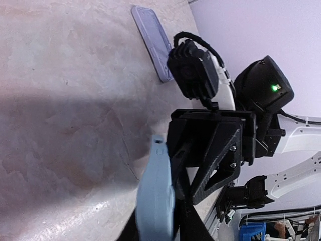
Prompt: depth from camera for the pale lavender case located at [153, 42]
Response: ~298 millimetres

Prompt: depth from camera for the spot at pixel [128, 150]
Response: ~208 millimetres

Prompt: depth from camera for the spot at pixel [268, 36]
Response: ~538 millimetres

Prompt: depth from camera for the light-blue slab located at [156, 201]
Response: ~58 millimetres

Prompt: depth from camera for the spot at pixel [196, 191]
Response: ~128 millimetres

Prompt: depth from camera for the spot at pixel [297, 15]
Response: ~453 millimetres

